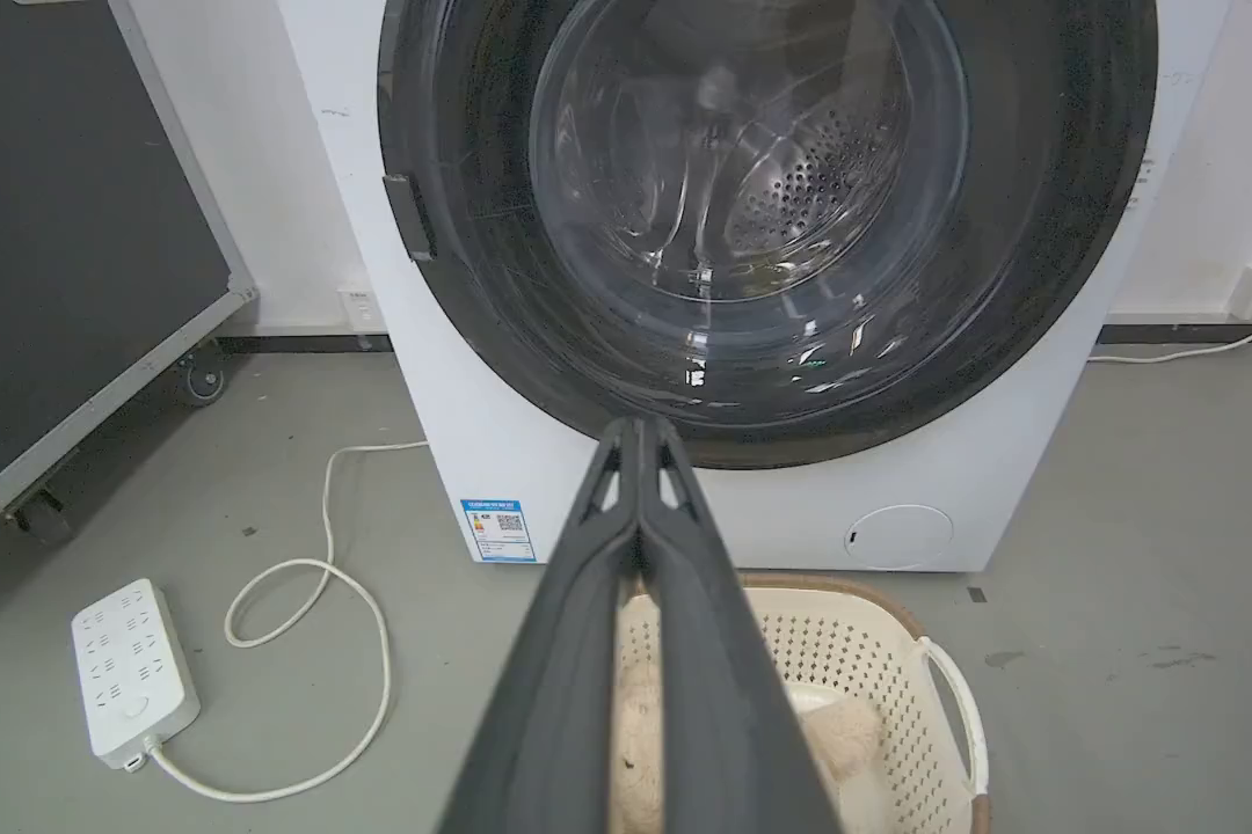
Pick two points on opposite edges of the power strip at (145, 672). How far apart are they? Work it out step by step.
Physical span ≈ 11.4 cm
Endpoints: (82, 692), (184, 660)
Span in the image = √((184 - 82)² + (692 - 660)²) = 107 px
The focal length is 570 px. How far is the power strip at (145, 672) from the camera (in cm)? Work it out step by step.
Distance from the camera = focal length · physical span / span in the image = 570 · 11.4 / 107 = 60.7 cm
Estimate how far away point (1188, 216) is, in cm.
90.3
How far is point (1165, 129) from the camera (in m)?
0.362
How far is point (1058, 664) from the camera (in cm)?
59.2
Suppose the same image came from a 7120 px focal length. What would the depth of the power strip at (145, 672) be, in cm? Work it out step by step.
Distance from the camera = focal length · physical span / span in the image = 7120 · 11.4 / 107 = 758.6 cm
